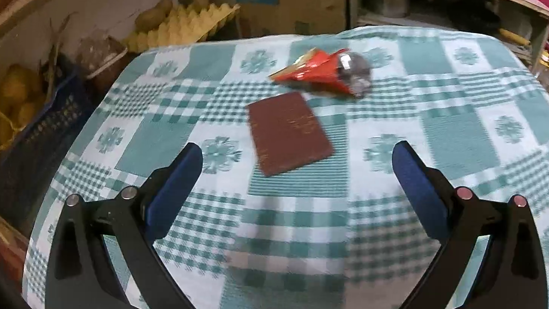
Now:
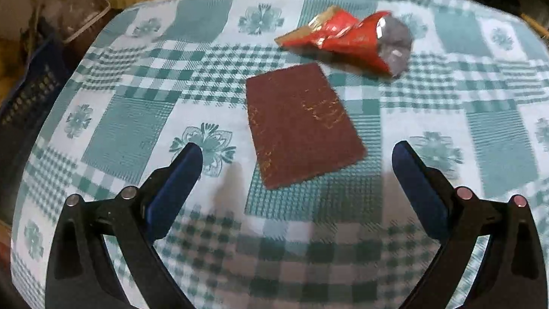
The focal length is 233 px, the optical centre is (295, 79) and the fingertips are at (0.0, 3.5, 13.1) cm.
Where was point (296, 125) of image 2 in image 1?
[283, 133]
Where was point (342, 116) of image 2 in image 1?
[317, 126]
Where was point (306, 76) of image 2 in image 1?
[291, 100]
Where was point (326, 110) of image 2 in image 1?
[304, 122]
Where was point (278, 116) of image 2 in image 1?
[271, 128]
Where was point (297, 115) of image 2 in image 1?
[284, 127]
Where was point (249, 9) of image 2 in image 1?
[248, 54]
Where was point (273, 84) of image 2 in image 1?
[267, 107]
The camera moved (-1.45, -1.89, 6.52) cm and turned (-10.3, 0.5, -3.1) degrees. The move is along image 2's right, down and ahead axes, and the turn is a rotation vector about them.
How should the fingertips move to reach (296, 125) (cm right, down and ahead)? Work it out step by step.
Match in image 1: (283, 133)
Lens distortion: small
Corrected for the turn = (283, 133) rotated by (10.3, -0.5, 3.1) degrees = (280, 89)
Parallax in y = 89 - 125 = -36 px
Pixels from centre = 89 - 79 = 10 px
Depth = (focal length · move down - pixels from centre · move ahead) / parallax = (233 · (-1.89) - 10 · 6.52) / (-36) = (-440.37 - 65.2) / (-36) = -505.57 / (-36) = 14.0 cm
Right of the camera = (x - centre x) · depth / focal length = (296 - 295) · 14.0 / 233 = 0.1 cm
Down from the camera = (y - centre y) · depth / focal length = (125 - 79) · 14.0 / 233 = 2.8 cm
Offset = (right, down, depth) - fingertips = (0.1, 2.8, 14.0) - (0.0, 3.5, 13.1) = (0.1, -0.7, 0.9) cm
Between the fingers? maybe
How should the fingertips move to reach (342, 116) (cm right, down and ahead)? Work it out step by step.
Match in image 1: (317, 126)
Lens distortion: small
Corrected for the turn = (317, 126) rotated by (10.3, -0.5, 3.1) degrees = (313, 85)
Parallax in y = 85 - 116 = -31 px
Pixels from centre = 85 - 79 = 6 px
Depth = (focal length · move down - pixels from centre · move ahead) / parallax = (233 · (-1.89) - 6 · 6.52) / (-31) = (-440.37 - 39.12) / (-31) = -479.49 / (-31) = 15.5 cm
Right of the camera = (x - centre x) · depth / focal length = (342 - 295) · 15.5 / 233 = 3.1 cm
Down from the camera = (y - centre y) · depth / focal length = (116 - 79) · 15.5 / 233 = 2.5 cm
Offset = (right, down, depth) - fingertips = (3.1, 2.5, 15.5) - (0.0, 3.5, 13.1) = (3.1, -1.0, 2.4) cm
Between the fingers? no
